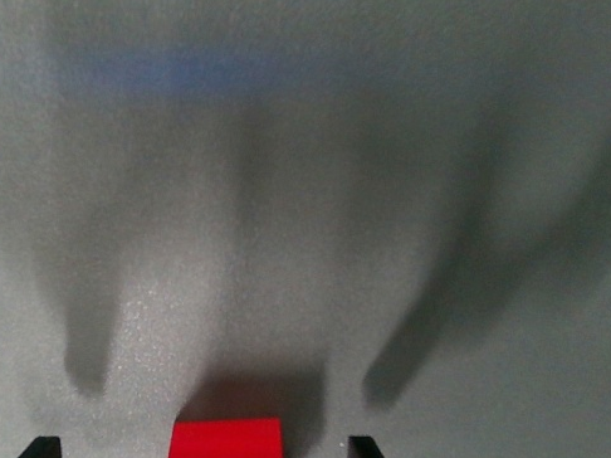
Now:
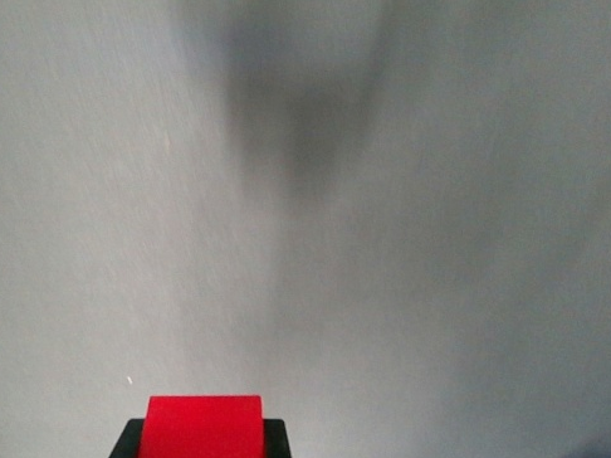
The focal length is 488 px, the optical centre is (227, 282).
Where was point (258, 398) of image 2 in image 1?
moved
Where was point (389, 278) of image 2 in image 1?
out of view
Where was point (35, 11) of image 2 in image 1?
out of view
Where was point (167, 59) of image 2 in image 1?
out of view
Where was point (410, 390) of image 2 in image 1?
out of view
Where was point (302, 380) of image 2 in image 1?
out of view
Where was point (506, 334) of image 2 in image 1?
out of view
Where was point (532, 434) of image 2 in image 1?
out of view
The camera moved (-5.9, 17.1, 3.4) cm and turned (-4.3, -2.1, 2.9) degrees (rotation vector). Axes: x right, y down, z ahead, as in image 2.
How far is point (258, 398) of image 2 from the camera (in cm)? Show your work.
Same point in image 1: it moved, so can't triangulate
Depth by eye ≈ 15.3 cm
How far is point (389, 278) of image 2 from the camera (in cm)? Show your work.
Same point in image 1: out of view, so can't triangulate
Depth by eye ≈ 23.7 cm
